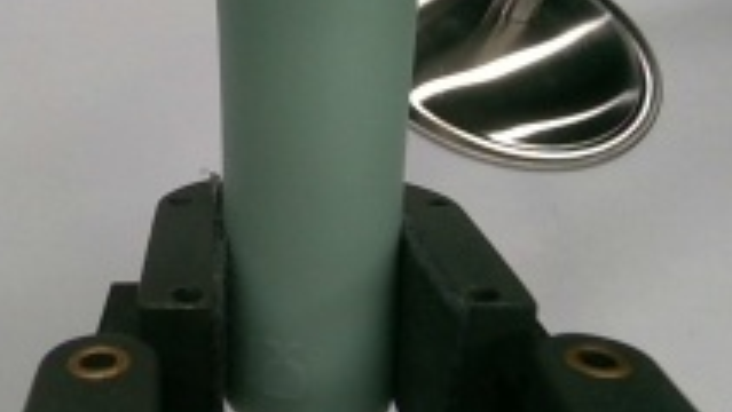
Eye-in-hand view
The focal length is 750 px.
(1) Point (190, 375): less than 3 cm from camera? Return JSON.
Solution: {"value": false}
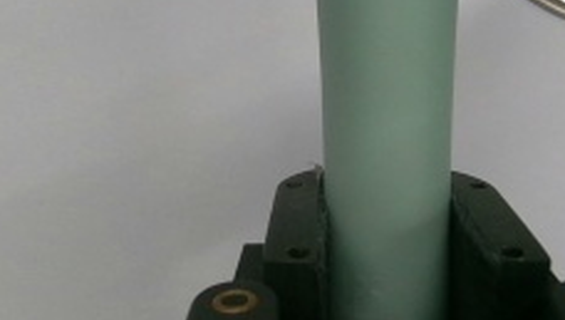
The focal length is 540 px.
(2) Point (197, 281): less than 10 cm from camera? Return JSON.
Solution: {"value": false}
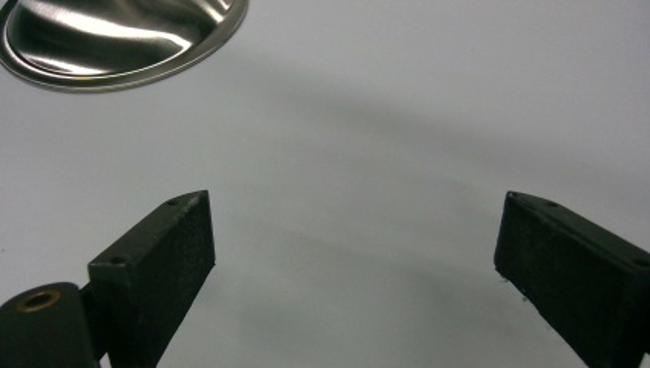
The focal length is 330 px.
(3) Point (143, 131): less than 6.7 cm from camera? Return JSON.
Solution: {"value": false}
